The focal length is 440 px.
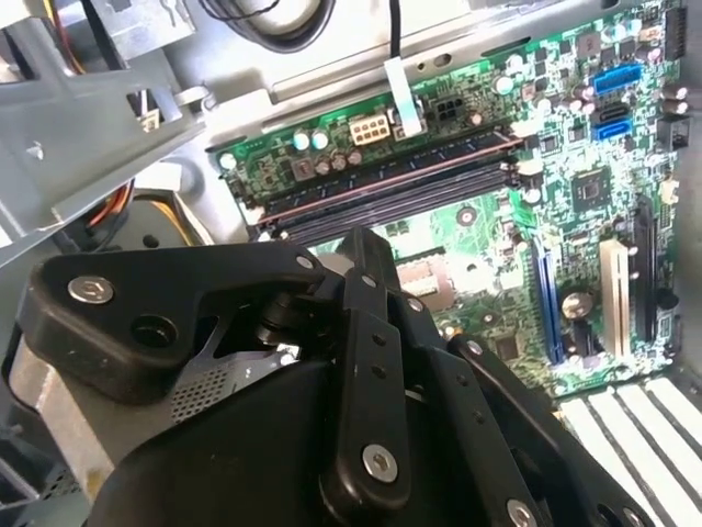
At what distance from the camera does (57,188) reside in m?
0.118

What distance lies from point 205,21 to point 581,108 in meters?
0.195

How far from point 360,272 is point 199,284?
0.168 ft

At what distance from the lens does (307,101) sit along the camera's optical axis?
0.761ft

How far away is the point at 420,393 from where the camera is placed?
93 mm

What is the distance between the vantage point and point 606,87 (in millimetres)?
218

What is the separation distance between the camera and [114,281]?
0.074m

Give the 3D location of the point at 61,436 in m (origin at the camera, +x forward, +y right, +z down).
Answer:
(0.064, -0.043, 0.026)

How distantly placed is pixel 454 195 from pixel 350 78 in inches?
3.34

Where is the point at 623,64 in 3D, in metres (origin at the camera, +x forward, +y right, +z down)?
(0.216, 0.138, -0.100)

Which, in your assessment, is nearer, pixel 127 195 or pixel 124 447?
pixel 124 447

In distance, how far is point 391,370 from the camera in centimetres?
8.4

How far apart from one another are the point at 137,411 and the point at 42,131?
0.095m

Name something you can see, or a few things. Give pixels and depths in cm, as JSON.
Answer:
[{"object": "ram", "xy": [393, 170], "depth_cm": 21.7}]

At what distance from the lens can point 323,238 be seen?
0.832 ft

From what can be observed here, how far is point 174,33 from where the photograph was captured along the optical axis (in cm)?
17.0

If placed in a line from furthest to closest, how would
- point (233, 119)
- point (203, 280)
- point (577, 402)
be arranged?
1. point (577, 402)
2. point (233, 119)
3. point (203, 280)

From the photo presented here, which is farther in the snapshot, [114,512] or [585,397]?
[585,397]
